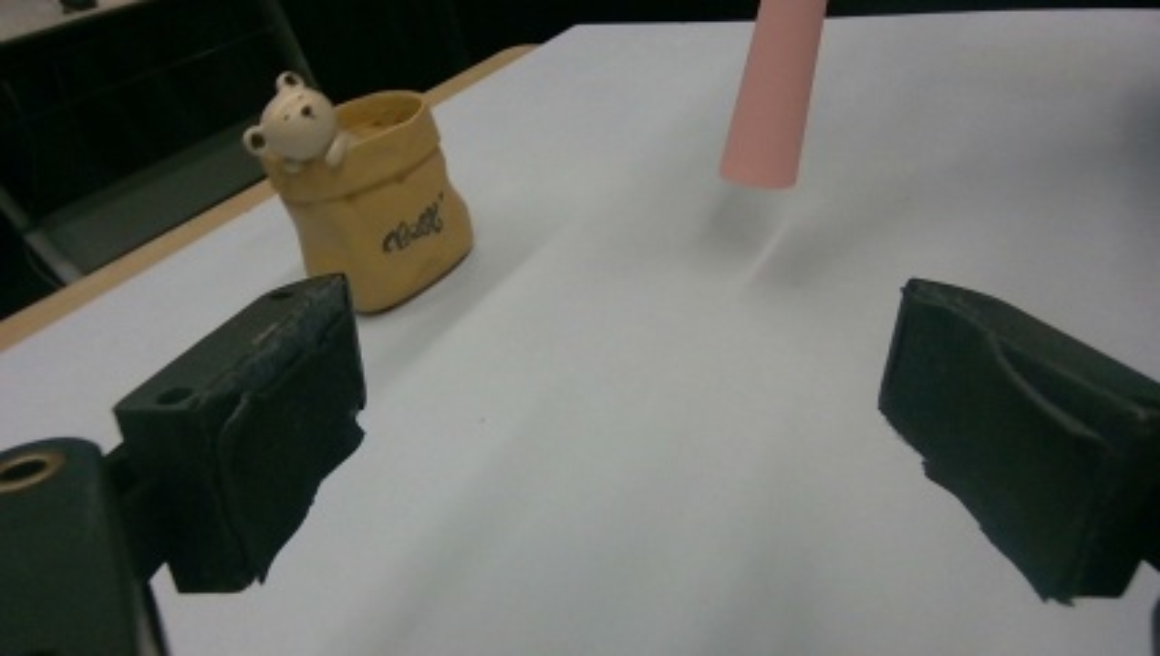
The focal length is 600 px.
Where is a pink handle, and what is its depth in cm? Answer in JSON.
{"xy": [767, 129], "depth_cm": 22.0}
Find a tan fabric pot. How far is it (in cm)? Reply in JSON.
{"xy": [376, 209], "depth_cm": 25.6}
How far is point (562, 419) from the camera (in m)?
0.21
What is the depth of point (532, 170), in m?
0.38
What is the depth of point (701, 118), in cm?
39.3
